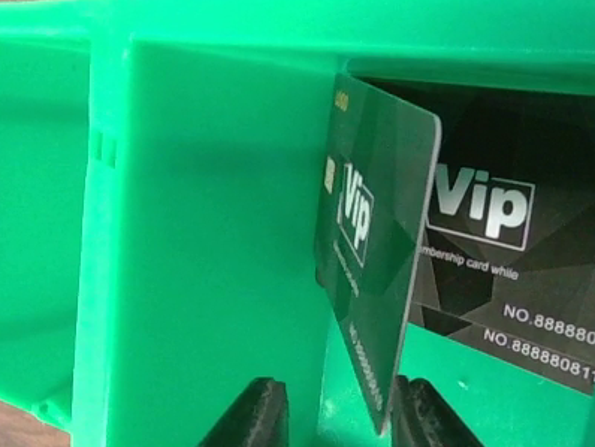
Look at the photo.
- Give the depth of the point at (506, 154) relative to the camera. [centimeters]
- 12.6 cm
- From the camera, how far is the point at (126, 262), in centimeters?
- 13.4 cm
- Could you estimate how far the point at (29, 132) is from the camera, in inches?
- 9.0 in
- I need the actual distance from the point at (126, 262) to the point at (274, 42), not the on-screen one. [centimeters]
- 6.5 cm
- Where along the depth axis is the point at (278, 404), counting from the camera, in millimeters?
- 87 mm
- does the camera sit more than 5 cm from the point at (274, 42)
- yes
